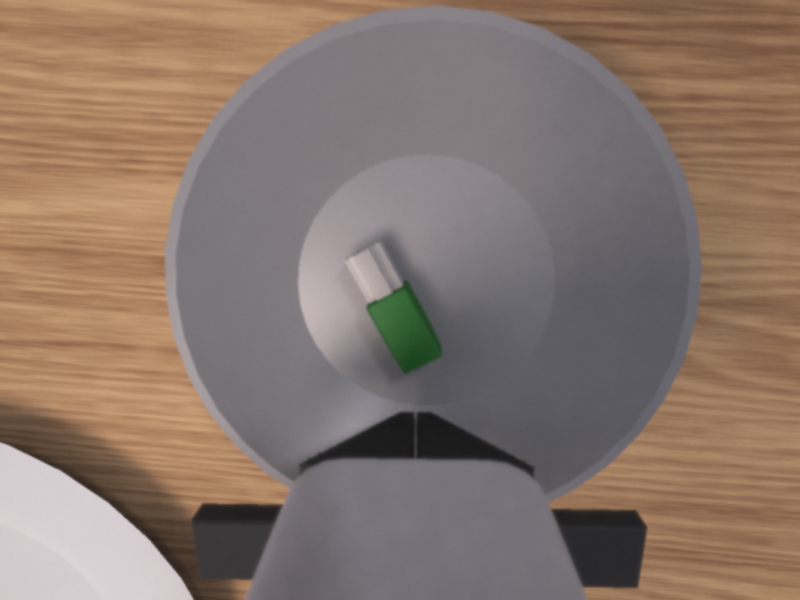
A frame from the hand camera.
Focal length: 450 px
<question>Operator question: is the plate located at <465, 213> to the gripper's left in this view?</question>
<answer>no</answer>
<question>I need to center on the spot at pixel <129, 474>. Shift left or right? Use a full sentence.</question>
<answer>To center on the spot at pixel <129, 474>, the arm must translate left.</answer>
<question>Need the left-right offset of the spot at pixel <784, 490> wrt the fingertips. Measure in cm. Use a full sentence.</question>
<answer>The left/right displacement of the spot at pixel <784, 490> relative to the tool tip is 12.9 cm to the right.</answer>
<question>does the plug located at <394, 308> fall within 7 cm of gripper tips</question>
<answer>yes</answer>
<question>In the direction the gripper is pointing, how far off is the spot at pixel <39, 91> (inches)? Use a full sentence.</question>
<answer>Counting only the direction the gripper points, the spot at pixel <39, 91> is ahead of the jaw tips by 0.8 in.</answer>
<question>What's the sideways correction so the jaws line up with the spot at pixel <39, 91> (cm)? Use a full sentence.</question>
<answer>The arm's lateral step to align the jaws with the spot at pixel <39, 91> is 11.6 cm to the left.</answer>
